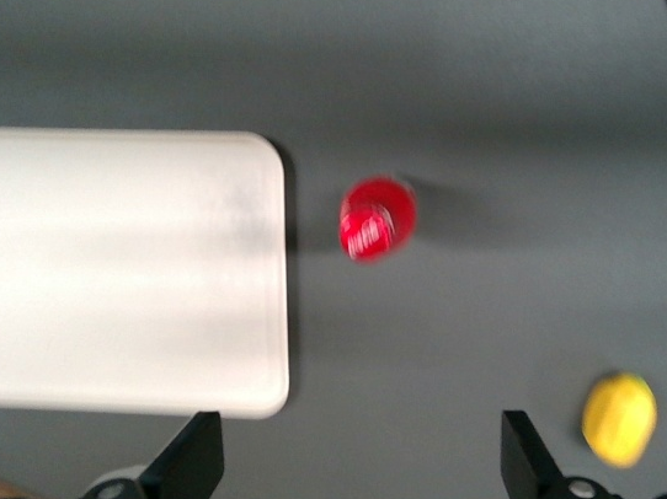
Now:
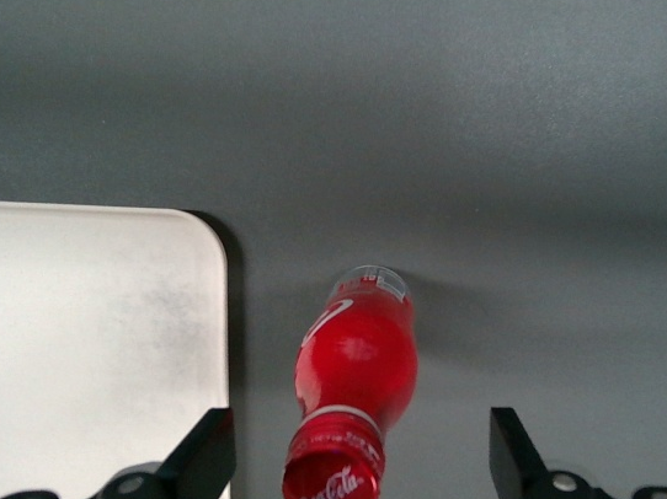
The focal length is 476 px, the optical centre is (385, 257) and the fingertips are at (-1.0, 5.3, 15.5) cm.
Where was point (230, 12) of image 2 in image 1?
out of view
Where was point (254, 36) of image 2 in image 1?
[299, 8]
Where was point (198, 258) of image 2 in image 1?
[264, 170]
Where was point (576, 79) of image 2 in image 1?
[532, 32]
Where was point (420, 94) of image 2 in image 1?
[418, 46]
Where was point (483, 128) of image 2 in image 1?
[464, 71]
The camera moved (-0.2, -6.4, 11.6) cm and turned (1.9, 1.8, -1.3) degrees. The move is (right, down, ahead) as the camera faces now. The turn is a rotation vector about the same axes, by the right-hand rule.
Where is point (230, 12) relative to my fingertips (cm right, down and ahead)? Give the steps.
In image 1: out of view, so can't triangulate
Depth ≈ 27.2 cm
Right of the camera ≈ -9.0 cm
Down from the camera ≈ -14.2 cm
Offset = (right, down, depth) − fingertips = (-9.0, -14.2, 27.2) − (-1.0, 5.3, 15.5) = (-8.0, -19.5, 11.7) cm
Between the fingers? no
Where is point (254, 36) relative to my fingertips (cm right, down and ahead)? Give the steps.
In image 1: (299, 8)
Lens distortion: small
With the camera's turn undone = (299, 8) rotated by (-1.9, -1.8, 1.3) degrees = (290, 24)
Disparity in x = 290 − 254 = 36 px
Pixels from centre = 290 − 385 = -95 px
Depth = (focal length × move right − pixels from centre × move ahead) / disparity = (476 × (-0.2) − (-95) × 11.6) / 36 = (-95.2 − (-1102)) / 36 = 1006.8 / 36 = 28.0 cm
Right of the camera ≈ -7.9 cm
Down from the camera ≈ -13.2 cm
Offset = (right, down, depth) − fingertips = (-7.9, -13.2, 28.0) − (-1.0, 5.3, 15.5) = (-6.9, -18.5, 12.5) cm
Between the fingers? no
